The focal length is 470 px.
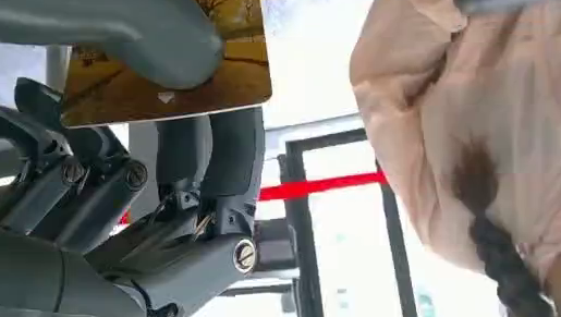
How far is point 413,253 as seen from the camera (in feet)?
10.778

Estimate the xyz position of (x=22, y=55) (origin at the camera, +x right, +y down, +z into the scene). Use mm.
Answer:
(-1089, -439, 1847)

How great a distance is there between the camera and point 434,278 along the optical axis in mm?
3234

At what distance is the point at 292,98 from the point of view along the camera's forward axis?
9.114 ft

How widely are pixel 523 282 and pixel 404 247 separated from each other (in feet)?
8.950

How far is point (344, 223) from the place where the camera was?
338.9 cm

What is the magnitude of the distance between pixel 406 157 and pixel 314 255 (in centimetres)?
271.5

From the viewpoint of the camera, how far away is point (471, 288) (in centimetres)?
319.6

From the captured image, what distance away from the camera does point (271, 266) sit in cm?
95.4

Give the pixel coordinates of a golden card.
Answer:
[228, 49]

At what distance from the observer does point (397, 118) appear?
2.387 ft

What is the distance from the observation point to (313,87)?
265.5cm

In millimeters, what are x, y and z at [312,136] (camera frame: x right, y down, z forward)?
(207, -154, 3377)

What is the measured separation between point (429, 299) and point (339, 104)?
4.564ft
